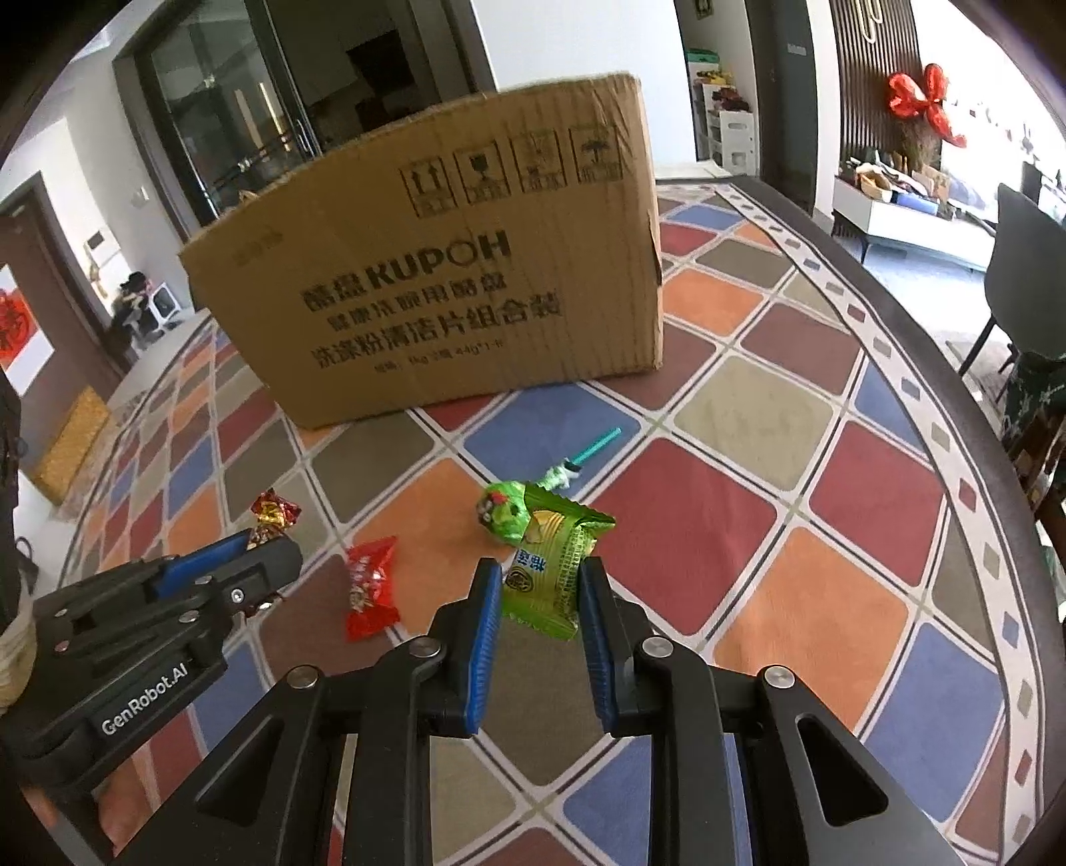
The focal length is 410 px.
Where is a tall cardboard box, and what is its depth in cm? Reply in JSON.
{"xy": [479, 244], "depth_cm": 14.9}
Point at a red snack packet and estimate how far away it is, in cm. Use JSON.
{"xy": [372, 611], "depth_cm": 15.0}
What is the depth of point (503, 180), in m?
0.126
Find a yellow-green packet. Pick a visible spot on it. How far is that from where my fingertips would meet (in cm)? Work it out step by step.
Where the fingertips would meet: pixel (542, 572), depth ≈ 12.9 cm
Yellow-green packet: pixel (564, 530), depth ≈ 11.6 cm
Forward = object depth - fingertip depth = 11.6 - 12.9 = -1.3 cm
Right of the fingertips ≈ 0.6 cm
Down from the fingertips ≈ -1.6 cm
Total distance = √(forward² + right² + down²) = √((-1.3)² + 0.6² + (-1.6)²) = 2.1 cm
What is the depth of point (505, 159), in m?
0.119
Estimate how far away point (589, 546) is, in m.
0.118
